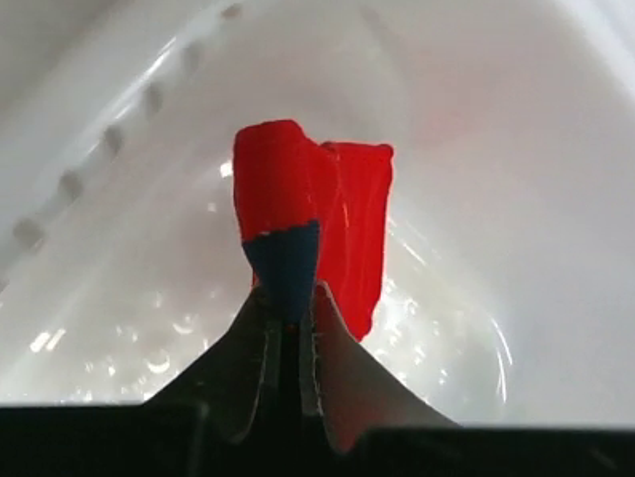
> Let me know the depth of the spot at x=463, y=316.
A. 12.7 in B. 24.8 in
A.
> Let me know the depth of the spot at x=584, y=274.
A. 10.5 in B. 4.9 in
A.
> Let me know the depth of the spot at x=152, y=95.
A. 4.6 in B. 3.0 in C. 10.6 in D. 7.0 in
A.
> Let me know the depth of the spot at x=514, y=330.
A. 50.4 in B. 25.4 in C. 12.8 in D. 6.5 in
C.
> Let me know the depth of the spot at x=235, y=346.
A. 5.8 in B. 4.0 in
B.
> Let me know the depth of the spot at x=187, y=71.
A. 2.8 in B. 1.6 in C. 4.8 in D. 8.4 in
C.
